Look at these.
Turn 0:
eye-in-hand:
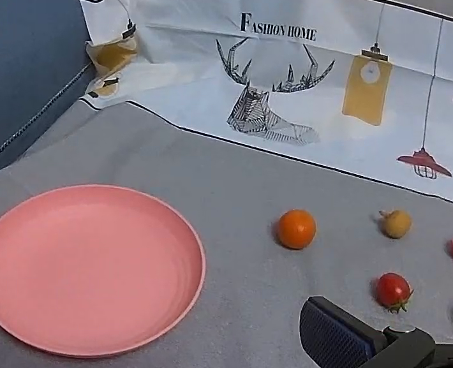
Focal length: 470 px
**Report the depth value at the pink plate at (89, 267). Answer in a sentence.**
From the lens, the pink plate at (89, 267) is about 41.2 cm away.

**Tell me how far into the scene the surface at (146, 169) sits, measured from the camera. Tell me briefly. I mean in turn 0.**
The surface at (146, 169) is at a depth of 54.4 cm.

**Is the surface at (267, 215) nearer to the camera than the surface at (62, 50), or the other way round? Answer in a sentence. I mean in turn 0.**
Weighing the surface at (62, 50) against the surface at (267, 215) for camera distance, the nearer is the surface at (267, 215).

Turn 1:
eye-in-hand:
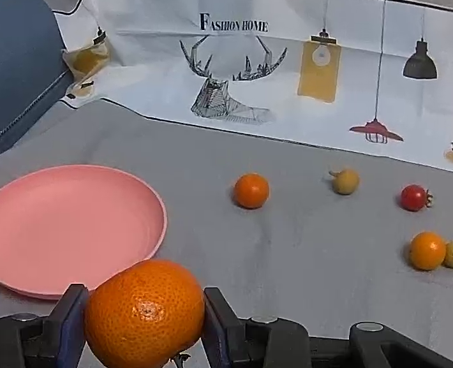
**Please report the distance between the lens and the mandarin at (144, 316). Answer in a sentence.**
The range from the camera to the mandarin at (144, 316) is 11.6 cm.

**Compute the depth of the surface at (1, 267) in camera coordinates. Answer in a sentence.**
The camera is separated from the surface at (1, 267) by 41.7 cm.

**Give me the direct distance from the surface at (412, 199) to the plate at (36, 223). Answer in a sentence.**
The surface at (412, 199) and the plate at (36, 223) are 42.6 cm apart.

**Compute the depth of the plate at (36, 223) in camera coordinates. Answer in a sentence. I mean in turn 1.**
The photo places the plate at (36, 223) at a depth of 47.6 cm.

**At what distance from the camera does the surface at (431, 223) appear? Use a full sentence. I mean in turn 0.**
The camera's distance to the surface at (431, 223) comes out to 52.7 cm.

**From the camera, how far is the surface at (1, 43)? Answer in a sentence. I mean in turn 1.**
The z-distance from the camera to the surface at (1, 43) is 58.5 cm.

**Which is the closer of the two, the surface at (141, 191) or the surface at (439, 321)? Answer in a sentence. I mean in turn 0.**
Comparing how far the surface at (141, 191) and the surface at (439, 321) are from the camera, the nearer is the surface at (439, 321).

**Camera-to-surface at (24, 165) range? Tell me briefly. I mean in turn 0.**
The scene depth at the surface at (24, 165) is 48.6 cm.

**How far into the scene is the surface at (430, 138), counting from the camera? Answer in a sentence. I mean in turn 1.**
The surface at (430, 138) appears at a camera distance of 67.4 cm.

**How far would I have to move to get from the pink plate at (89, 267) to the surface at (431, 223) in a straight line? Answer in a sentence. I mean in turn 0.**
The direct distance between the pink plate at (89, 267) and the surface at (431, 223) works out to 38.4 cm.

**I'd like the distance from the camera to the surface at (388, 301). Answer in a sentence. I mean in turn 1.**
The distance from the camera to the surface at (388, 301) is 43.0 cm.

